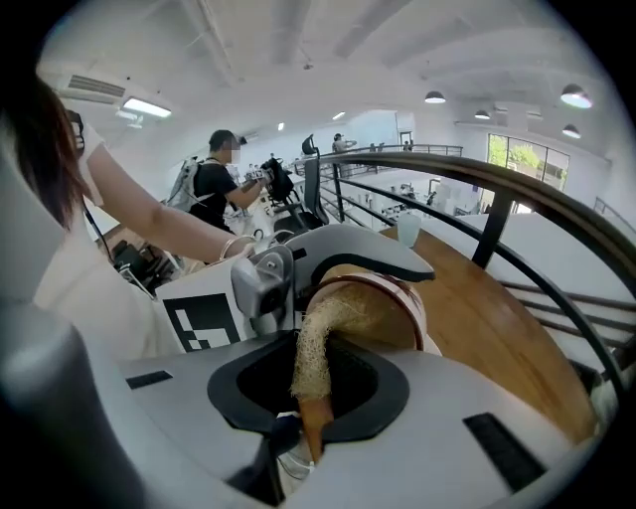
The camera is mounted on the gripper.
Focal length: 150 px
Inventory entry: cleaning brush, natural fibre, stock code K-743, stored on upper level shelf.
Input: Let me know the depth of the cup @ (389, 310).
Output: Roughly 3.6 inches from the viewpoint.
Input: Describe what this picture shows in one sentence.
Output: A grey and black gripper is in front of a tilted round container and a straw-coloured fibrous object, beside a curved railing in a large white room with people in the background.
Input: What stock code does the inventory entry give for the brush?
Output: K-743
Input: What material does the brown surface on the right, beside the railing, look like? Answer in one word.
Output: Wood
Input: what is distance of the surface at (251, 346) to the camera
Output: Looks like 2.9 inches.
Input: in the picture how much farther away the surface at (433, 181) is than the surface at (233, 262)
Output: Around 143.0 inches, I think.
